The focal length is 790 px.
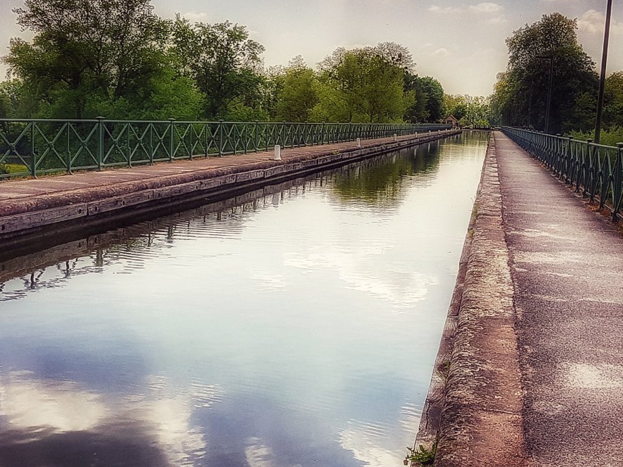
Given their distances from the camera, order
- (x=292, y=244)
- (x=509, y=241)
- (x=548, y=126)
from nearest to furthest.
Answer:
(x=509, y=241) < (x=292, y=244) < (x=548, y=126)

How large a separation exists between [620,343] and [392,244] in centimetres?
657

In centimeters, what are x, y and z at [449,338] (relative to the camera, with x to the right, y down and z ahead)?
(107, 81, 608)

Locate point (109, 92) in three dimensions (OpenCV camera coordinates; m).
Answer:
(-11.49, -8.05, 45.93)

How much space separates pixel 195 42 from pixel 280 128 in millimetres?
34164

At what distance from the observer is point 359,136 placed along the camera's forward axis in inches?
2117

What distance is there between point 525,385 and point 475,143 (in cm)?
7249

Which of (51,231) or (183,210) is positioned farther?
(183,210)

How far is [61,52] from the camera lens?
44.9 meters

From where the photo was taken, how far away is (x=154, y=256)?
9953 mm

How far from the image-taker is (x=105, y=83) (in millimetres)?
46193

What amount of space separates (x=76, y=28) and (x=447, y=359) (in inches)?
1723

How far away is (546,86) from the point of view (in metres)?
72.1

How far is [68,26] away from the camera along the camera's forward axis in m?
45.1

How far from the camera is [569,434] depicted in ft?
11.2

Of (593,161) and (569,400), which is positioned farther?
(593,161)

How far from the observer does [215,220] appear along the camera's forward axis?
530 inches

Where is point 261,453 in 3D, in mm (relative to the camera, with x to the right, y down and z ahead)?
(-268, 1182, 4260)

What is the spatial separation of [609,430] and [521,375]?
0.82 metres

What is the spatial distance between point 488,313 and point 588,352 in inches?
40.6

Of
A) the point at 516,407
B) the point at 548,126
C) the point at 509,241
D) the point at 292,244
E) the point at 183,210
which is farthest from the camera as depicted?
the point at 548,126

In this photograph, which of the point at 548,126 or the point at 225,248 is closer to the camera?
the point at 225,248

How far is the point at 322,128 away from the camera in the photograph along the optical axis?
4442cm
